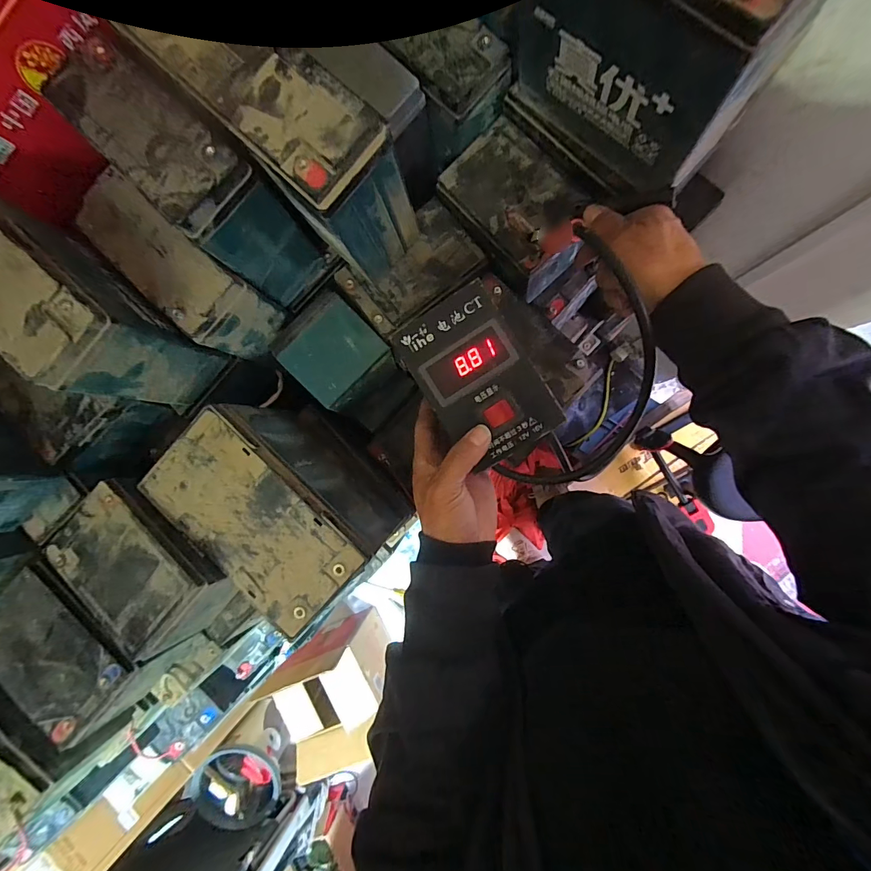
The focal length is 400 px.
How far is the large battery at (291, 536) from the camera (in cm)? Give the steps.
Edge pixels: (193, 420), (356, 576)
Physical span: about 27.6 cm
Apparent span = sqrt((356 - 193)^2 + (576 - 420)^2) = 226 px
Distance = focal length * physical span / apparent span = 400 * 27.6 / 226 = 48.8 cm
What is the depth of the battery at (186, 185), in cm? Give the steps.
Edge pixels: (71, 55), (313, 289)
Physical span: about 32.9 cm
Apparent span = sqrt((313 - 71)^2 + (289 - 55)^2) = 337 px
Distance = focal length * physical span / apparent span = 400 * 32.9 / 337 = 39.1 cm
